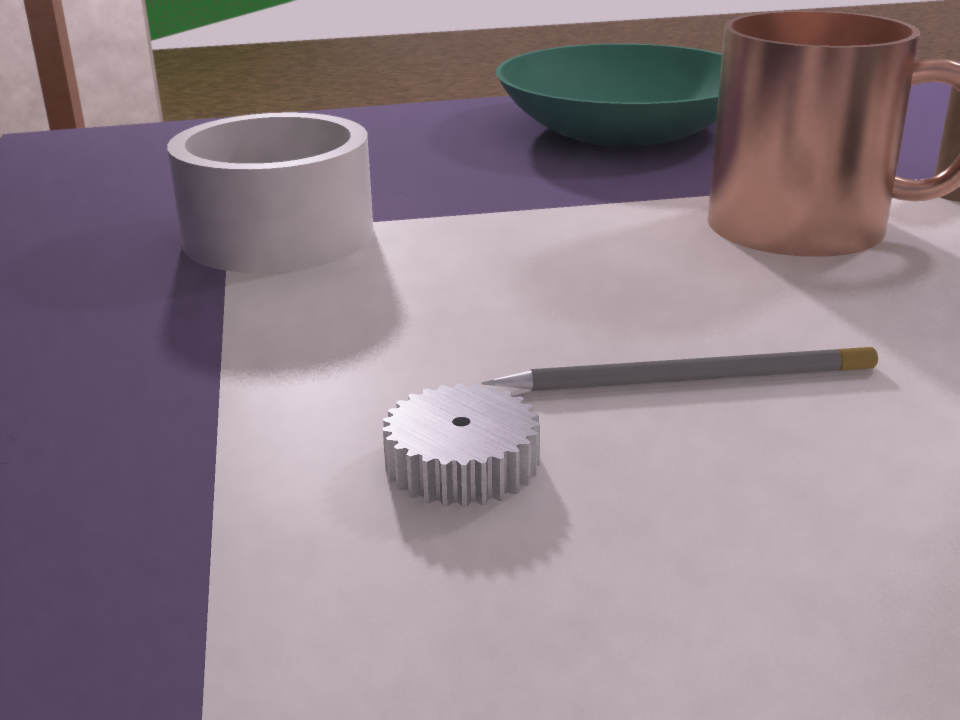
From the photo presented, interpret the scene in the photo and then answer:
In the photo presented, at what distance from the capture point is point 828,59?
1.479ft

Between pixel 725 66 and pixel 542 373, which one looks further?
pixel 725 66

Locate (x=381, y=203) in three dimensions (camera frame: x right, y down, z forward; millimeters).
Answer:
(-51, -82, 564)

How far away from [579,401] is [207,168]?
0.201 meters

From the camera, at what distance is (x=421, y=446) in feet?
1.069

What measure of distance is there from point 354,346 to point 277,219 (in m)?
0.088

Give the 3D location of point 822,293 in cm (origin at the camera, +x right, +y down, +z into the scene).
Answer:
(14.4, -2.8, 45.6)

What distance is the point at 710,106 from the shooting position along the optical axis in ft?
1.989

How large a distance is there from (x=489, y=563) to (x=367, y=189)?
25.3 cm

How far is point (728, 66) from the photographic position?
0.485 meters

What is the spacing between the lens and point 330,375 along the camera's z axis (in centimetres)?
39.8

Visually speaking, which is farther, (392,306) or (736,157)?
(736,157)

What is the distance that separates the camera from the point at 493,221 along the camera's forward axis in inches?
21.16

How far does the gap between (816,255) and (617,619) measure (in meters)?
0.268

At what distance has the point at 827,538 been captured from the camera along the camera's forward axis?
308 mm

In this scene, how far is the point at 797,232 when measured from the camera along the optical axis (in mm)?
487

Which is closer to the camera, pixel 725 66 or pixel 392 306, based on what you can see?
pixel 392 306
